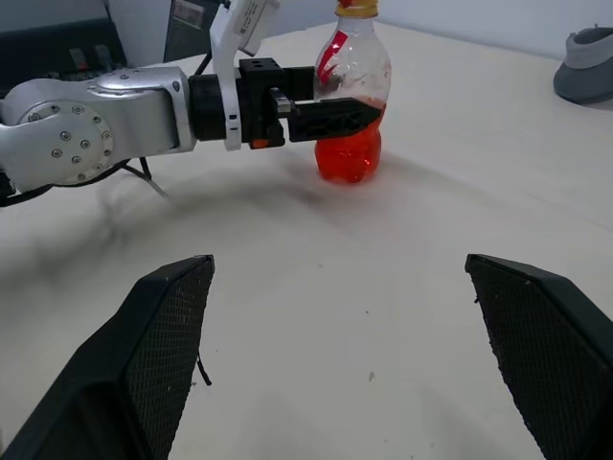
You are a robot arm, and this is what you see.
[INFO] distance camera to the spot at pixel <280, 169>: 401 mm
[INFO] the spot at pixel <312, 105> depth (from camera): 287 mm
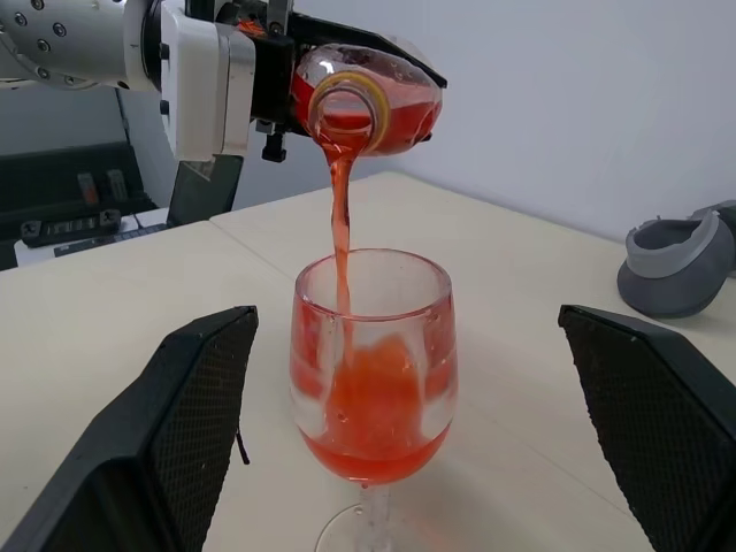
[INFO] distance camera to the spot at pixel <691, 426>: 62 mm
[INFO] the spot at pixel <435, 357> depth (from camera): 180 mm
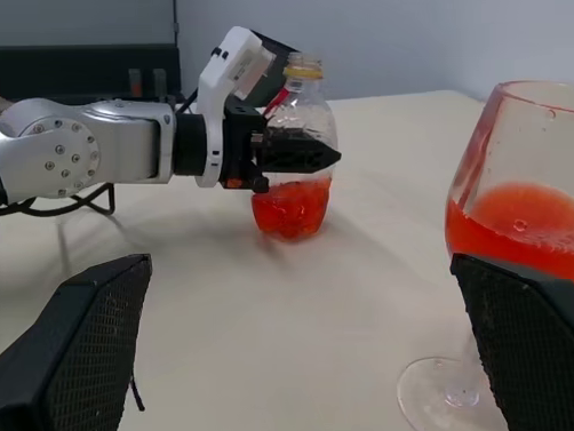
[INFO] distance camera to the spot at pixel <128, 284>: 86 mm
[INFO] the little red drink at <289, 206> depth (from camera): 388 mm
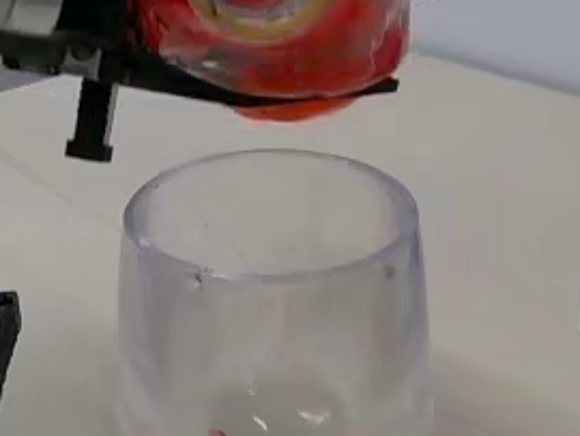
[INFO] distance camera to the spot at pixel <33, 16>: 193 mm
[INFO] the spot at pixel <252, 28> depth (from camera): 178 mm
